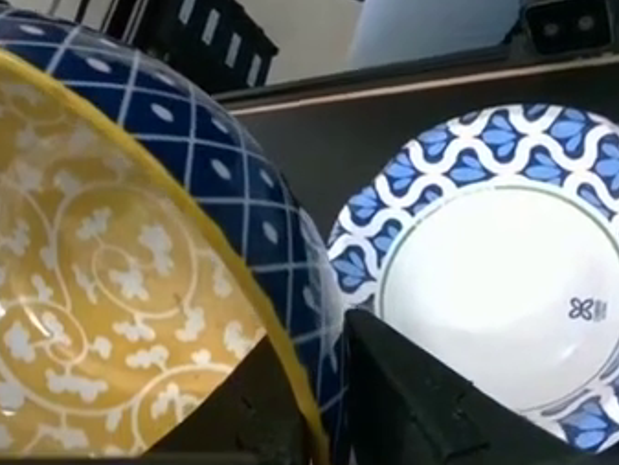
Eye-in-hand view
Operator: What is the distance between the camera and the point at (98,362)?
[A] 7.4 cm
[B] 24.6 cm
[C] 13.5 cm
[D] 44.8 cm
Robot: C
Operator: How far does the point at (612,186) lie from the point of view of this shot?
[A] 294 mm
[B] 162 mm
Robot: A
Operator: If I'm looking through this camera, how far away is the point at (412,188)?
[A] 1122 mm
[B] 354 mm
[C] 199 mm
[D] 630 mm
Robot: B
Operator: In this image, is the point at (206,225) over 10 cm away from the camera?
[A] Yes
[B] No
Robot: B
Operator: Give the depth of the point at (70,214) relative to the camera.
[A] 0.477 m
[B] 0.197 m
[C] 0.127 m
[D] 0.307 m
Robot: C
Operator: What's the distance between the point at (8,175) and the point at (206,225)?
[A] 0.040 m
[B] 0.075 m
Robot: B
